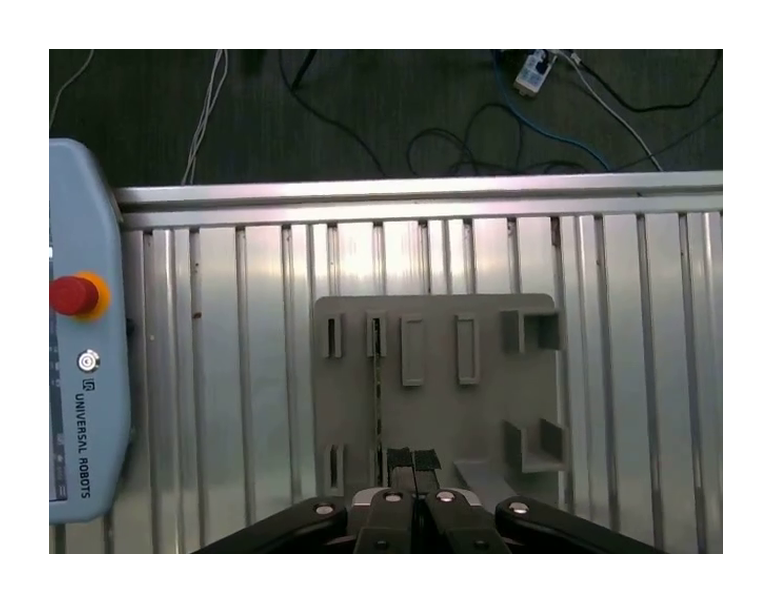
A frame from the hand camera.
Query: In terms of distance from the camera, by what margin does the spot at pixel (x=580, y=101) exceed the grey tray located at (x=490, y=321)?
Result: ~890 millimeters
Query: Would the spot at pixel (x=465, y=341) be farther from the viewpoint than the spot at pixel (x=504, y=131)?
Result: No
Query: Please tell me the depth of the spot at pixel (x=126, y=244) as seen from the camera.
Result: ~355 millimeters
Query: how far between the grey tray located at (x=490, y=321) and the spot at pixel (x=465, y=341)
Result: ~30 millimeters
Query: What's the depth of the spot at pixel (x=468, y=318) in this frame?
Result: ~347 millimeters
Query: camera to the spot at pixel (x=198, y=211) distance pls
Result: ~361 millimeters
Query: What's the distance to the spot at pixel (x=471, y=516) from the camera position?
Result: ~107 millimeters
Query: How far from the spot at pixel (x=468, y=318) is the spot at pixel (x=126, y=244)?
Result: ~298 millimeters
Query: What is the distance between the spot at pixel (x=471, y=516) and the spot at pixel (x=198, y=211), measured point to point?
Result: ~343 millimeters
